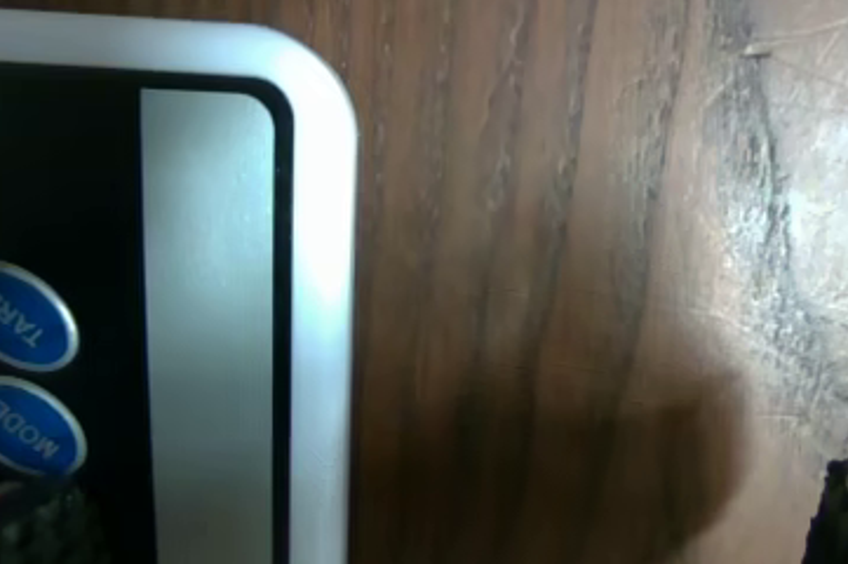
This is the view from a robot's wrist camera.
For alignment with the scale at pixel x=27, y=196, how should the TCP move across and up or down in its own frame? Roughly is fine.
0.05 m to the left / 0.04 m up
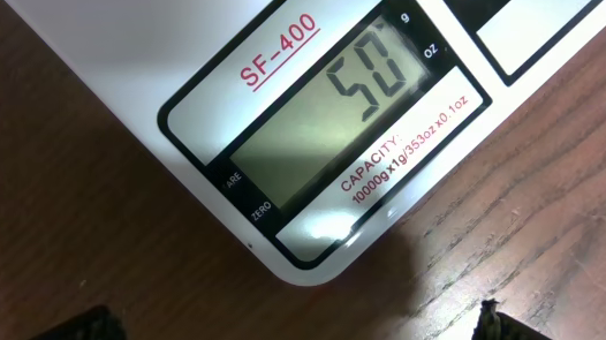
For alignment with the scale at pixel x=310, y=102, how should the TCP move across and up or down in its own frame? Roughly is fine.
0.00 m to the right / 0.05 m up
